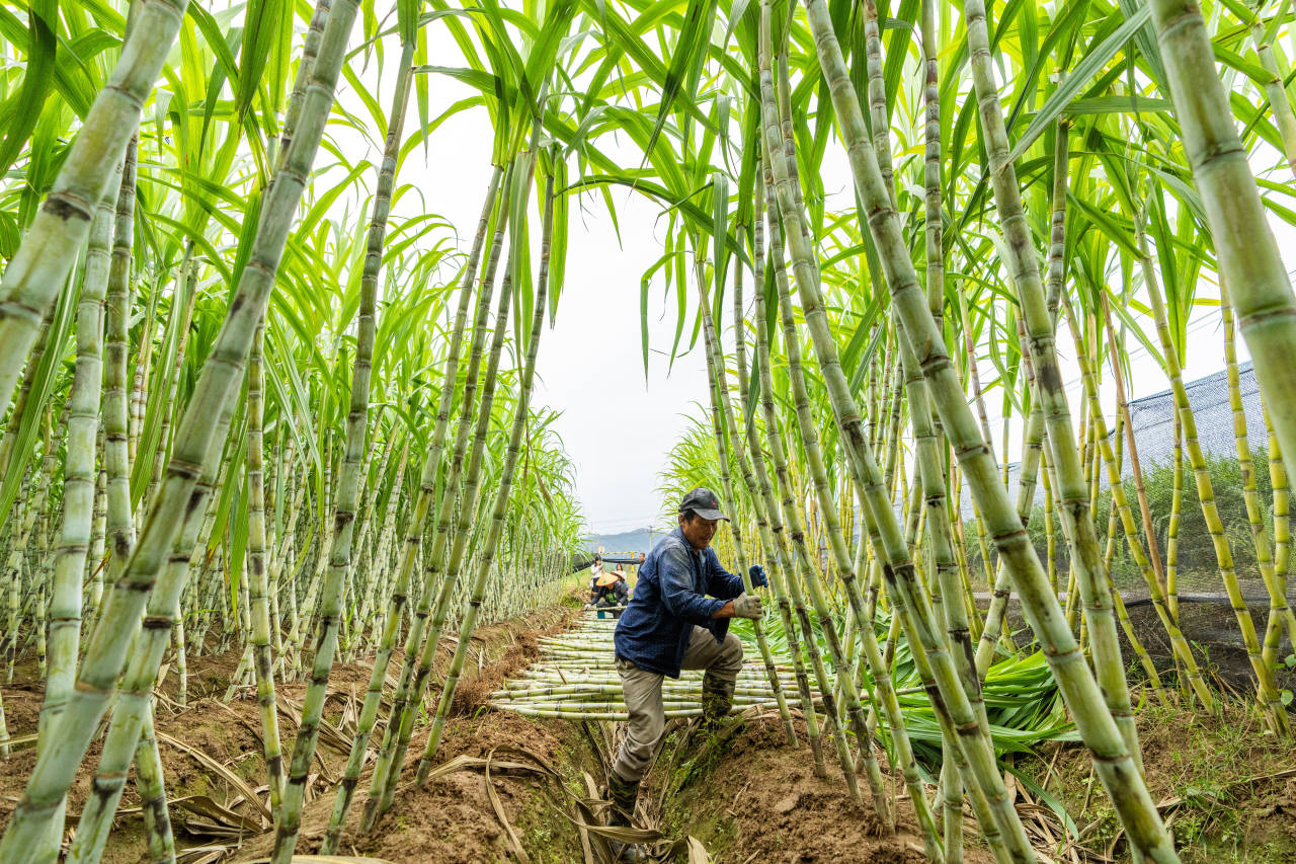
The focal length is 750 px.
Give the depth of the rubber boot located at (624, 817) relative to the camera. 2.74 metres.
Please verify whether the lens is less than 2 metres from the khaki pant located at (651, 697). No.
I'd like the distance from the camera to the blue denim shirt located at (674, 605). 2.75 metres.
